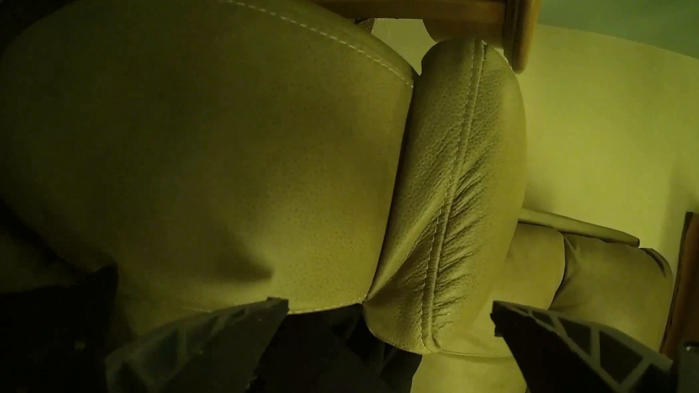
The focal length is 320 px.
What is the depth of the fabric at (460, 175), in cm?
17.4
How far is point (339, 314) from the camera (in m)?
0.20
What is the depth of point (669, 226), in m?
1.01
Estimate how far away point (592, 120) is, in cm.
109.1
